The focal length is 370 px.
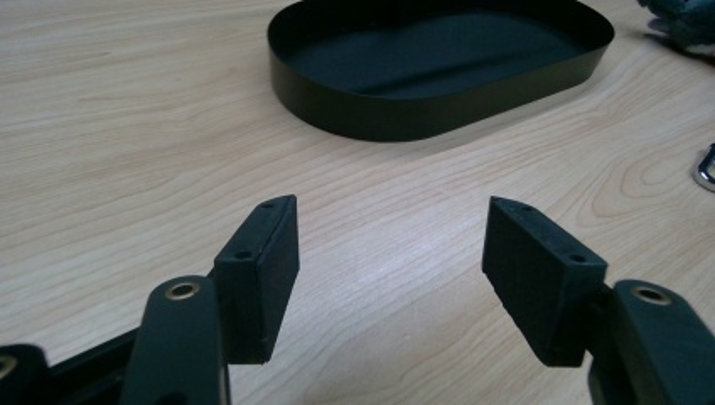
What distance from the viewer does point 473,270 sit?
166 mm

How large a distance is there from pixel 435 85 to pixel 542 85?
0.074 metres

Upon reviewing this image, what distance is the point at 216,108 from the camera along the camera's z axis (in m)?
0.230

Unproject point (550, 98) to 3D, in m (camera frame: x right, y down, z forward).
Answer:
(0.144, -0.078, 0.273)

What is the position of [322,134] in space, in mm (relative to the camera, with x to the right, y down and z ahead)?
(-21, -42, 222)

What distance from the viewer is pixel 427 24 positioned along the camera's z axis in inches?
13.31

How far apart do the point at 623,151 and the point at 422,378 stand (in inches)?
8.10

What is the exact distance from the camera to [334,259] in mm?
165

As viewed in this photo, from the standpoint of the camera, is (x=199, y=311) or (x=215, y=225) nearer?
(x=199, y=311)

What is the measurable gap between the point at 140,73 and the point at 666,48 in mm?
465

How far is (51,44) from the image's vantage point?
26.4cm

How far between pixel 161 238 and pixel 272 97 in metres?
0.122

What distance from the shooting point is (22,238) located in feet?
0.518

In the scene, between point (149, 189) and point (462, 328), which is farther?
point (149, 189)

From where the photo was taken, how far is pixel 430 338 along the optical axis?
0.474ft

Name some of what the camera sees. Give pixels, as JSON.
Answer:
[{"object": "tray", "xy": [439, 93]}, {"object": "keyring", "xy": [707, 167]}]

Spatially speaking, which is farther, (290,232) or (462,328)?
(462,328)

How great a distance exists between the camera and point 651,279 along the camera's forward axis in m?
0.171
